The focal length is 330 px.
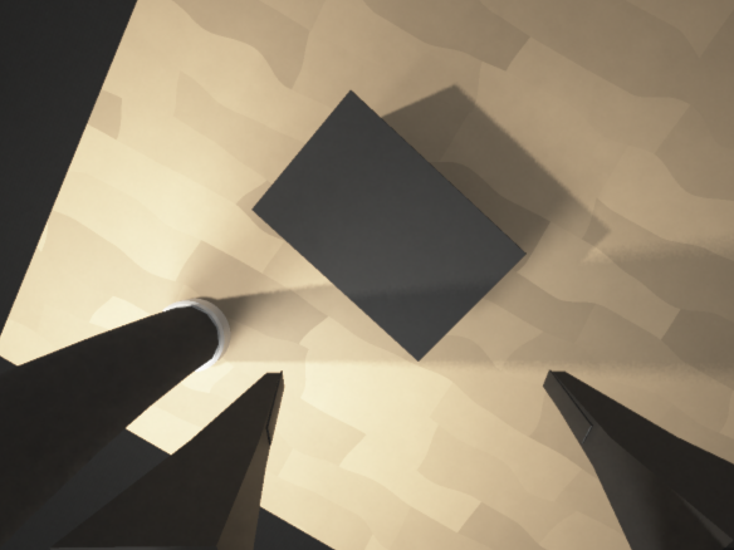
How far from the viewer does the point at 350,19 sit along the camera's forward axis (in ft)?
1.21

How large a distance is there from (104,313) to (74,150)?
3.949 feet

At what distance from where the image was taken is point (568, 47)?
14.31 inches

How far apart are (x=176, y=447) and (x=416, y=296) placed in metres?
0.39

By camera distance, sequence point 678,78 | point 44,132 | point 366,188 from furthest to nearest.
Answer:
point 44,132
point 678,78
point 366,188

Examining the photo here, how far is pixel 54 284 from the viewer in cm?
40.7

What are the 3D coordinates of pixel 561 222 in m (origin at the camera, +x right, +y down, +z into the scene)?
(0.218, -0.058, 0.380)

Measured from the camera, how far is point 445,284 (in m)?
0.30

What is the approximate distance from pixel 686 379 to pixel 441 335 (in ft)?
1.06

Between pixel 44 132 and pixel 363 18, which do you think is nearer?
pixel 363 18

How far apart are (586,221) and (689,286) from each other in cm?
13.7

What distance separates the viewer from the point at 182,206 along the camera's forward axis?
15.44 inches

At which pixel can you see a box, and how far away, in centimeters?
(387, 227), 29.5 centimeters

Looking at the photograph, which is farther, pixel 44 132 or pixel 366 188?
pixel 44 132

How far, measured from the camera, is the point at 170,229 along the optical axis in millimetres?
395

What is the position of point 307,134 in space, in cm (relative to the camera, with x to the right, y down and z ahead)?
(-7.1, -16.2, 38.0)

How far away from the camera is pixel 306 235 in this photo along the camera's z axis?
0.976 ft

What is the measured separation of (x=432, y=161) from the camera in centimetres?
37.8
